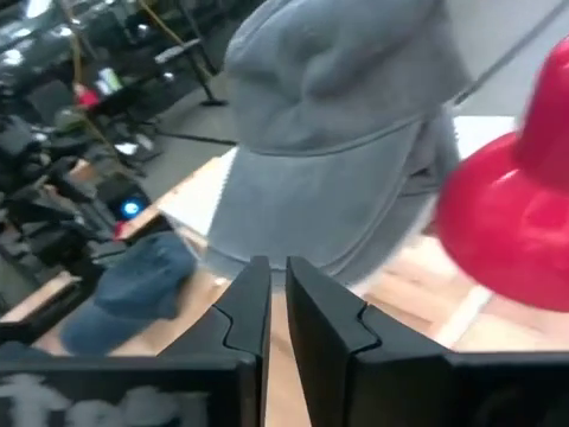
distance from camera to pixel <154, 119>?
A) 6994 mm
B) 4928 mm
Answer: B
Can you tell me whether pixel <138, 150> or pixel <68, 364> is closer to the camera?
A) pixel <68, 364>
B) pixel <138, 150>
Answer: A
So how far is pixel <403, 204> from pixel <61, 311>?
A) 414 mm
B) 662 mm
Answer: B
What's the spatial distance between pixel <68, 364> and pixel <138, 150>?
A) 2737 mm
B) 4993 mm
Answer: B
Depth to pixel <61, 311>, please.
A) 463 mm
B) 676 mm
Answer: B
Need depth of pixel <454, 53> from the camera.
A) 360 mm
B) 253 mm
C) 177 mm
Answer: B
If I drew a straight line from pixel <454, 53> to pixel <154, 119>, how long would it be?
A) 2639 mm
B) 5146 mm
Answer: B
